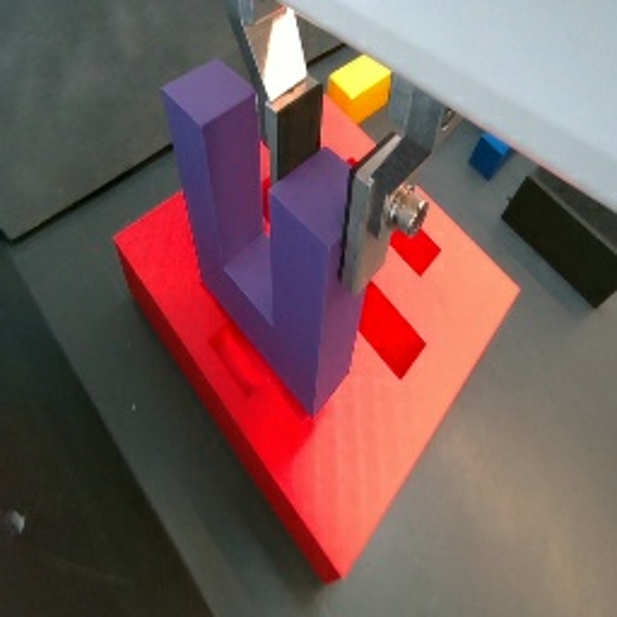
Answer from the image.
depth of the point at [179, 109] relative to the point at [418, 124], how much more Answer: Around 0.060 metres
Depth to the point at [555, 198], please. Answer: Around 0.377 metres
Range to the point at [22, 471]? Answer: Around 0.167 metres
Which is farther from the spot the photo was taken from, the point at [256, 196] or the point at [468, 536]? Answer: The point at [468, 536]
Depth to the point at [394, 410], please. Answer: Around 0.251 metres
How far would I have to move to get from the point at [418, 124] to the point at [179, 109] in a straight line? Answer: Around 0.106 metres
